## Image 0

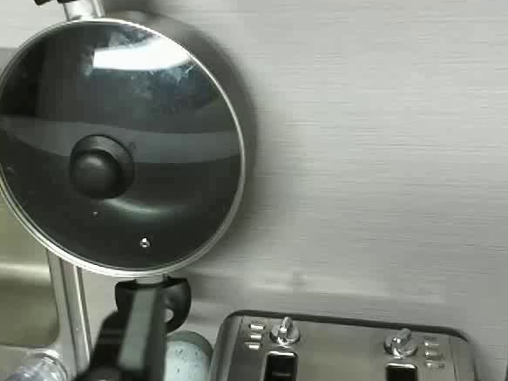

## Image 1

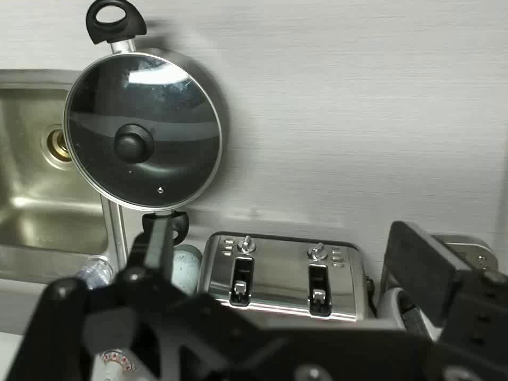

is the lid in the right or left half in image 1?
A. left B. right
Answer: A. left
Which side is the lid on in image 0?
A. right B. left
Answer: B. left
